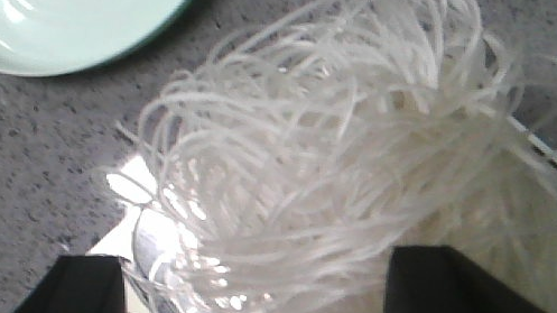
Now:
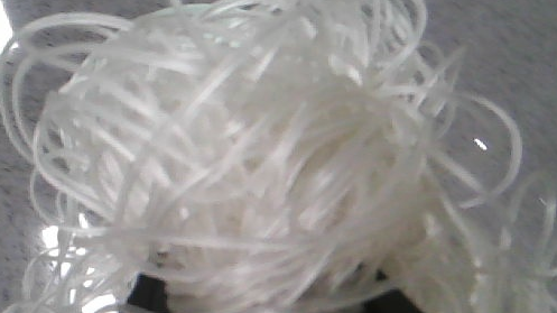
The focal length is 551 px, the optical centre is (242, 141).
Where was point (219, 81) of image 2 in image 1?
moved
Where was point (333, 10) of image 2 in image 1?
moved
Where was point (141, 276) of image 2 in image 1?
on the gripper
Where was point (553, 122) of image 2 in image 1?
out of view
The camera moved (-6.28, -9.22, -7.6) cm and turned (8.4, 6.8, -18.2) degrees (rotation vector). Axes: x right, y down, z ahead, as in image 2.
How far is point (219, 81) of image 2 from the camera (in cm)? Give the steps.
In image 1: it moved, so can't triangulate
Depth by eye ≈ 10.1 cm
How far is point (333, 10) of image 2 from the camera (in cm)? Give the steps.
In image 1: it moved, so can't triangulate
Depth by eye ≈ 12.7 cm
